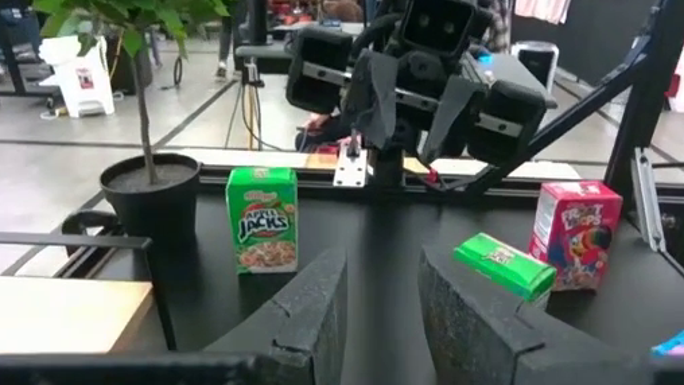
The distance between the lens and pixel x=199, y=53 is 217.3in.
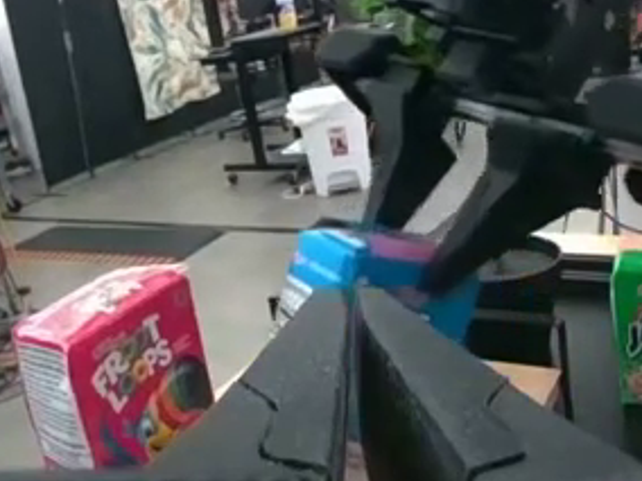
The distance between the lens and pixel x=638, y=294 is 23.5in.
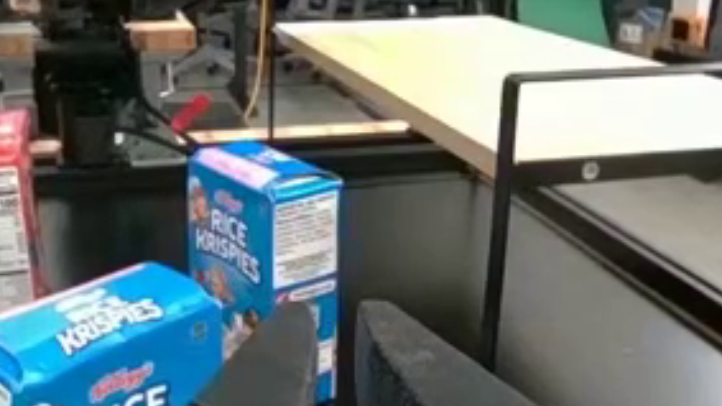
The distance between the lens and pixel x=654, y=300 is 20.4in.
